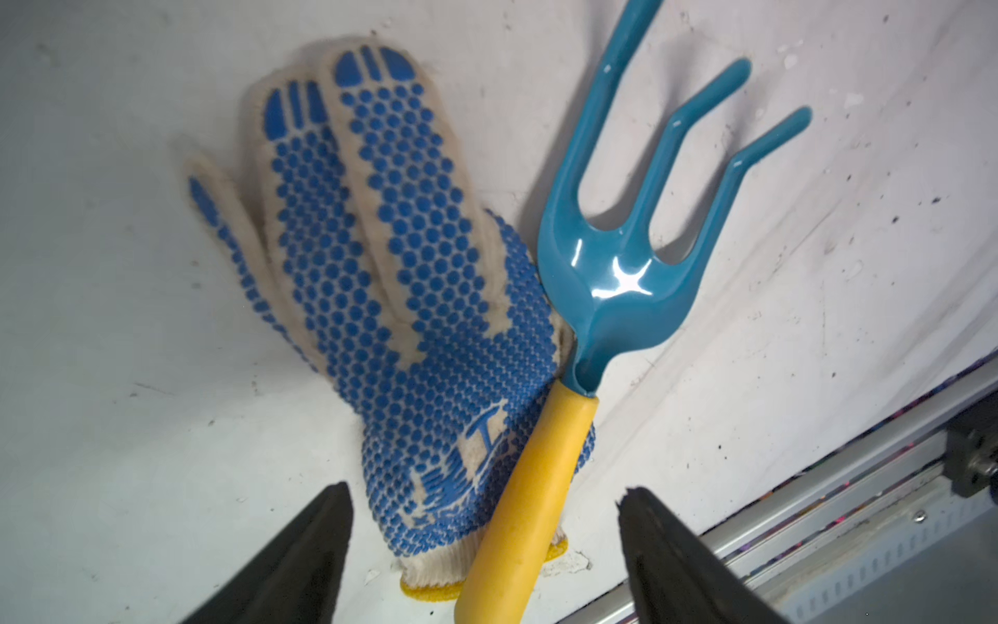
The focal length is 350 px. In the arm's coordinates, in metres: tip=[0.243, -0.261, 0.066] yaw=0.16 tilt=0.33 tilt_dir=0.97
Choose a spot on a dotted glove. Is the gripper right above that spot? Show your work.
Dotted glove: pixel (411, 302)
Spot straight below the gripper: (475, 453)
Gap right in the image: about -0.018 m
Gap up in the image: about 0.052 m
Image right, in the arm's axes = (cos(yaw), sin(yaw)) = (cos(0.16), sin(0.16)) = (0.987, 0.159)
Image up, in the arm's axes = (-sin(yaw), cos(yaw)) = (-0.159, 0.987)
Move = gap right * image right + gap up * image up = -0.018 * (0.987, 0.159) + 0.052 * (-0.159, 0.987) = (-0.026, 0.048) m
Target = tip + move = (0.243, -0.261) + (-0.026, 0.048) = (0.217, -0.213) m
Length of the move = sqrt((-0.026)^2 + 0.048^2) = 0.055 m
Lined up (within 0.02 m)? 0.055 >= 0.02, so no
